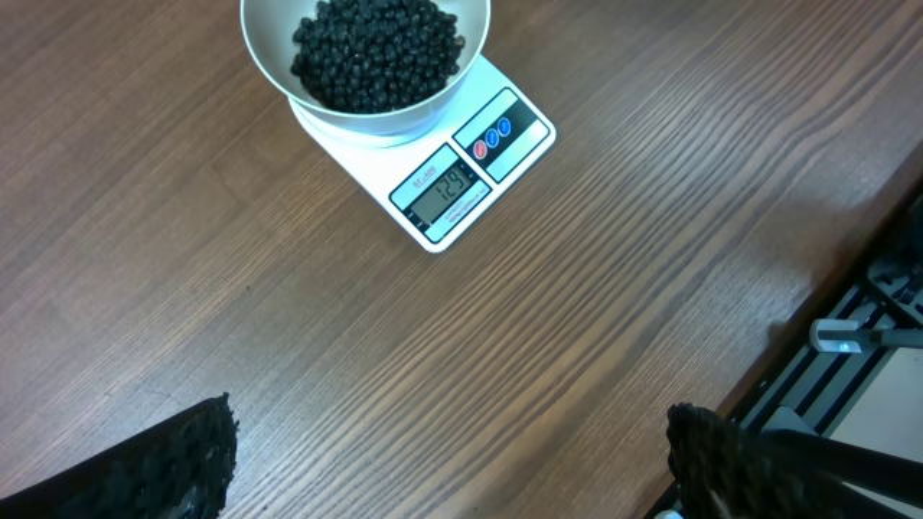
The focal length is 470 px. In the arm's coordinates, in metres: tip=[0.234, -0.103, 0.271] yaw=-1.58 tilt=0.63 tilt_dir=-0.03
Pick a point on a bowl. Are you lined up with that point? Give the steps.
Bowl: pixel (267, 38)
Going straight down, the gripper lands at: (454, 364)
Offset right in the picture ≈ -0.137 m
Offset up in the picture ≈ 0.229 m
Picture right, in the arm's axes = (cos(yaw), sin(yaw)) = (cos(-1.58), sin(-1.58)) = (-0.009, -1.000)
Picture up, in the arm's axes = (-sin(yaw), cos(yaw)) = (1.000, -0.009)
Move = offset right × picture right + offset up × picture up = -0.137 × (-0.009, -1.000) + 0.229 × (1.000, -0.009) = (0.230, 0.135) m
Target = tip + move = (0.234, -0.103) + (0.230, 0.135) = (0.464, 0.032) m
Length of the move = √(0.230² + 0.135²) = 0.267 m
Lined up (within 0.02 m)? 0.267 ≥ 0.02, so no
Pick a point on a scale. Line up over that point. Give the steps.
Scale: pixel (440, 170)
Going straight down, the gripper lands at: (454, 364)
Offset right in the picture ≈ -0.013 m
Offset up in the picture ≈ 0.155 m
Picture right, in the arm's axes = (cos(yaw), sin(yaw)) = (cos(-1.58), sin(-1.58)) = (-0.009, -1.000)
Picture up, in the arm's axes = (-sin(yaw), cos(yaw)) = (1.000, -0.009)
Move = offset right × picture right + offset up × picture up = -0.013 × (-0.009, -1.000) + 0.155 × (1.000, -0.009) = (0.155, 0.012) m
Target = tip + move = (0.234, -0.103) + (0.155, 0.012) = (0.389, -0.091) m
Length of the move = √(0.155² + 0.012²) = 0.155 m
Already lined up (within 0.02 m)? 0.155 ≥ 0.02, so no
